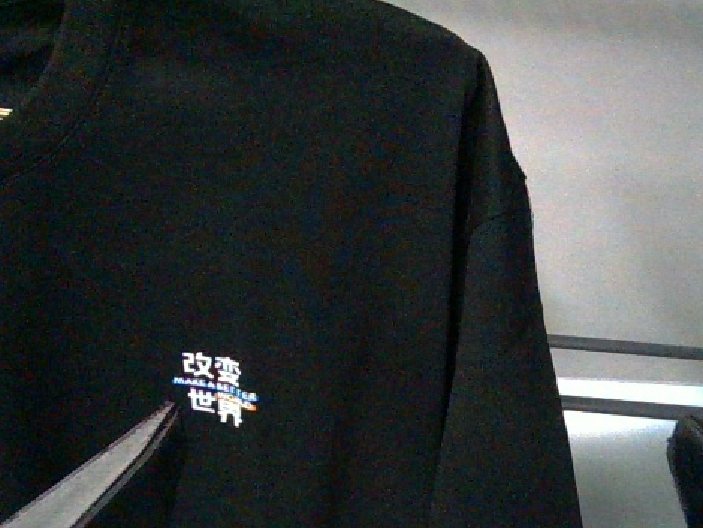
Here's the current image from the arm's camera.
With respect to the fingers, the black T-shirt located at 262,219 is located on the left.
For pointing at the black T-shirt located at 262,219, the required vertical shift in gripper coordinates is down.
